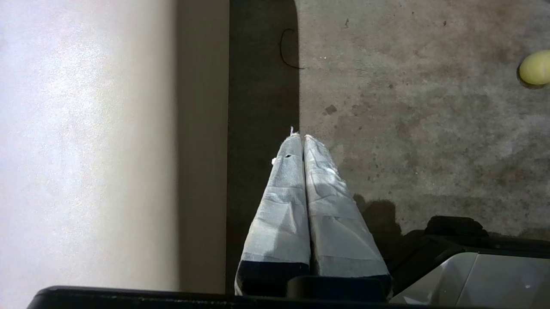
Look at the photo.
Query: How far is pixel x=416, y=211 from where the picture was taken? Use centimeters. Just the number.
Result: 60.5
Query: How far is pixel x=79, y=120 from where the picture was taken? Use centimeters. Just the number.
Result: 18.3
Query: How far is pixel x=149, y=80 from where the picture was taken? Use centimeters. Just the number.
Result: 18.8
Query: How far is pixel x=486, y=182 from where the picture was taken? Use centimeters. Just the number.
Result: 59.8
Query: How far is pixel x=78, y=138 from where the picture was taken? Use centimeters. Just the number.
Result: 18.4
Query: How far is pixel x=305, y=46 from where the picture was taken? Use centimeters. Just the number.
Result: 60.7
